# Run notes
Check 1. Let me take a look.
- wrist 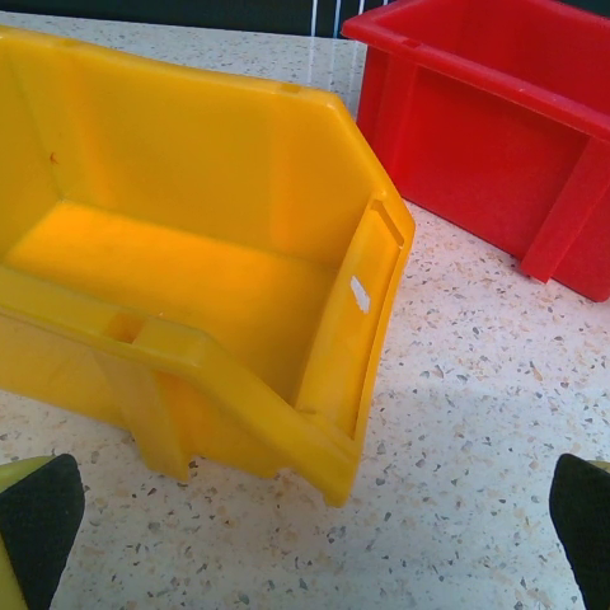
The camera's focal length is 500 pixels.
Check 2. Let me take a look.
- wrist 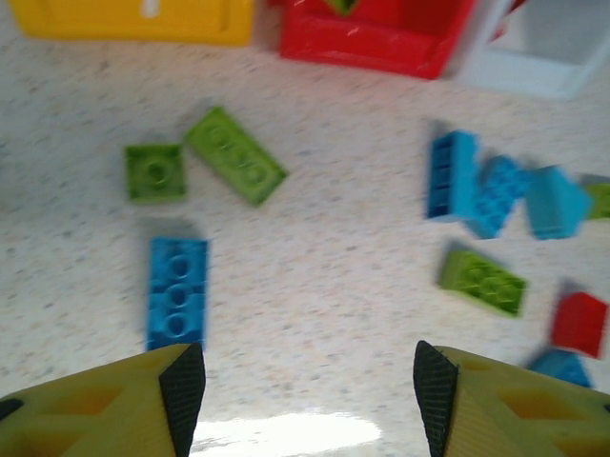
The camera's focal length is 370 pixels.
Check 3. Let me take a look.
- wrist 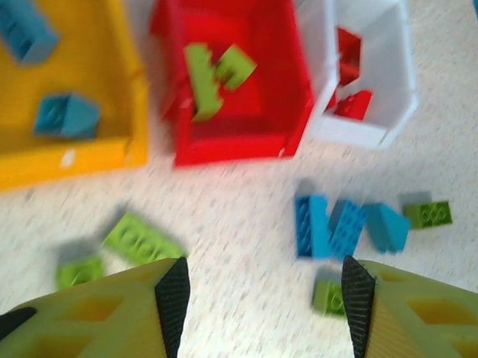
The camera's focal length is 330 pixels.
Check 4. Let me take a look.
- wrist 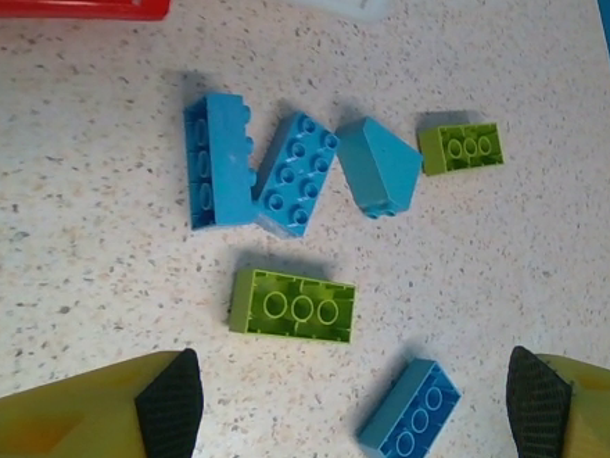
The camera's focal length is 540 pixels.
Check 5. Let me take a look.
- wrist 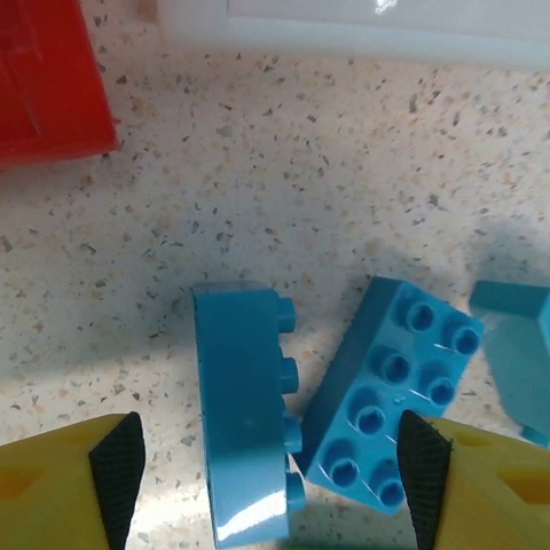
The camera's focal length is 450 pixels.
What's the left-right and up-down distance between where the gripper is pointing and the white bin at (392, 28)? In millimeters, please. 28 mm right; 77 mm up
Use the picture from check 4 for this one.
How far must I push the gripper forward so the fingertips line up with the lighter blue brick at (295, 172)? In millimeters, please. around 190 mm
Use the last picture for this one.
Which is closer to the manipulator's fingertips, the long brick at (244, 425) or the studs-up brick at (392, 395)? the long brick
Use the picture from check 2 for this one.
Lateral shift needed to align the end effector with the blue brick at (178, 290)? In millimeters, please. 74 mm left
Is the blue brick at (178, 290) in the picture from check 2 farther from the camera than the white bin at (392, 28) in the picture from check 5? yes
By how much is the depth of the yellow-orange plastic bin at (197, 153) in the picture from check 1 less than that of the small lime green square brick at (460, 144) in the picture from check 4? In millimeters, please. 177 mm
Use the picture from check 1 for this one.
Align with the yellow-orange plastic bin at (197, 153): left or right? left
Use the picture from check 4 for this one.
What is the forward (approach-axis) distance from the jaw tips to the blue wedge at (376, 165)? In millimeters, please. around 215 mm
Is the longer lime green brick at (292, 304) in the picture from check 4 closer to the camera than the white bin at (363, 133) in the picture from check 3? yes
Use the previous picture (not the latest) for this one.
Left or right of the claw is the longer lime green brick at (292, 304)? left
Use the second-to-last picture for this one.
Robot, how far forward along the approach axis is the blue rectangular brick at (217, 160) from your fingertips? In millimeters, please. around 161 mm
